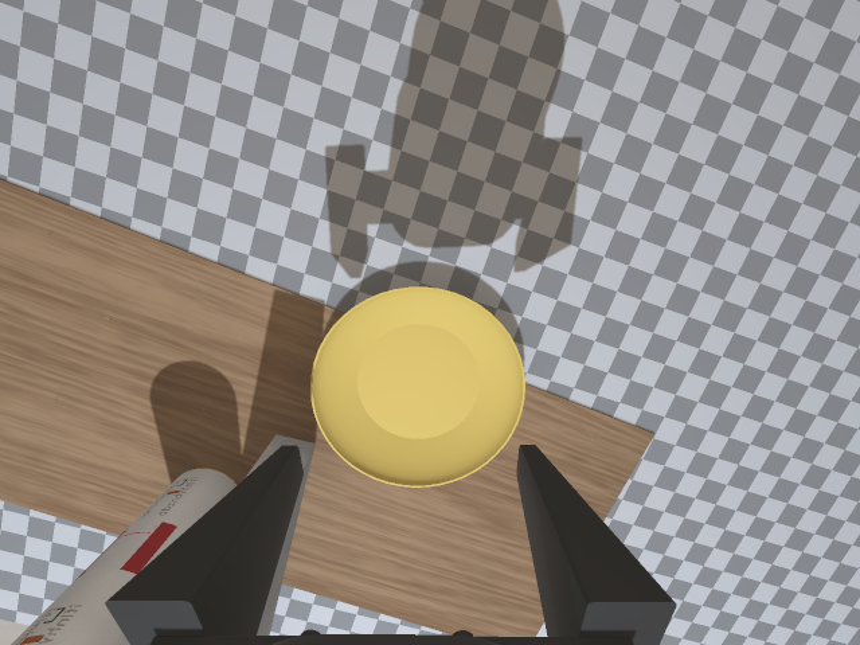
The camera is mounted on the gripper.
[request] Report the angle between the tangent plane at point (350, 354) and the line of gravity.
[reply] About 64 degrees.
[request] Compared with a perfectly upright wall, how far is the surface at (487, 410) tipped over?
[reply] About 64 degrees.
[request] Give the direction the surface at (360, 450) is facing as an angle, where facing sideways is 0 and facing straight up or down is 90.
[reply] About 56 degrees.
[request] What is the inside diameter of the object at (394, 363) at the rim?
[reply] About 6 in.
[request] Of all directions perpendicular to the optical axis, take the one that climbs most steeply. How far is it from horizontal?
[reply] About 13 degrees.
